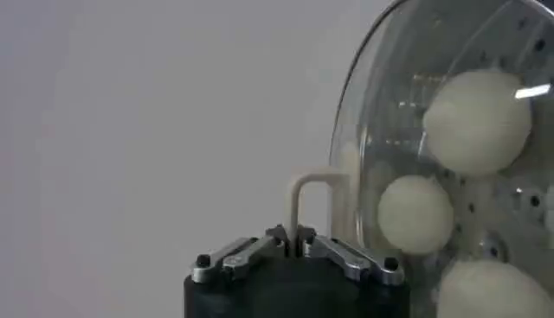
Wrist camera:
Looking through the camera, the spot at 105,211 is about 49 centimeters away.
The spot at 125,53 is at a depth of 46 centimeters.
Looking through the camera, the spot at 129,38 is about 46 centimeters away.
